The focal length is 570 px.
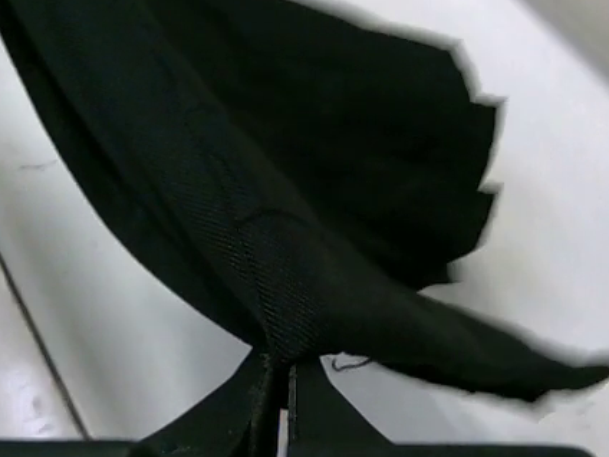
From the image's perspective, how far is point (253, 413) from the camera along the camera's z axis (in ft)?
0.29

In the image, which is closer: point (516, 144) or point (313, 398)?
point (313, 398)

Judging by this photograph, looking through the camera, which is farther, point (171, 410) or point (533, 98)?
point (533, 98)

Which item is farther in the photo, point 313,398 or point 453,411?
point 453,411

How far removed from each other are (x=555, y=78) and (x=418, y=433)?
45.5 cm

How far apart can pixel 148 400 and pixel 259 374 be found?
46.2 centimetres

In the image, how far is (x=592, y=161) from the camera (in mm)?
636

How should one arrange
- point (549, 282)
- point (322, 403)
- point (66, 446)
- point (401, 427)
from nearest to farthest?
point (66, 446) → point (322, 403) → point (401, 427) → point (549, 282)

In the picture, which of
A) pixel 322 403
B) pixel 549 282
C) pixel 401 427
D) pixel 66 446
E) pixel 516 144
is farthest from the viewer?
pixel 516 144

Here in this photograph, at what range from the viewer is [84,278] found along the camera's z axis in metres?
0.58

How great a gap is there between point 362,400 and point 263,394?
45.2 cm

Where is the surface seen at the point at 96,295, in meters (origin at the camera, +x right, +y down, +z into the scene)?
(-0.213, 0.069, 0.575)

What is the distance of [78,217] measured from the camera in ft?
2.01

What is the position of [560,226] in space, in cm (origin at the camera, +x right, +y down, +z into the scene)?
(27.5, -0.2, 60.1)

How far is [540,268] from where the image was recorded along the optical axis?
1.906 ft

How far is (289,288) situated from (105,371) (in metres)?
0.46

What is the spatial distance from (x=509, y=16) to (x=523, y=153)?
0.20 meters

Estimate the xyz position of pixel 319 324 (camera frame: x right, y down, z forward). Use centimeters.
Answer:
(0.4, 2.3, 13.6)

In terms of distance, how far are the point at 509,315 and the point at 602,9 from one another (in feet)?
1.30

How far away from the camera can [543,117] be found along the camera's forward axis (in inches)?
26.09

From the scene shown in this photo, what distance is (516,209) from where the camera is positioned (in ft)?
2.01

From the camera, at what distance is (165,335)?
555mm

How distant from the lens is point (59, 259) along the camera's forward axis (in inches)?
23.33
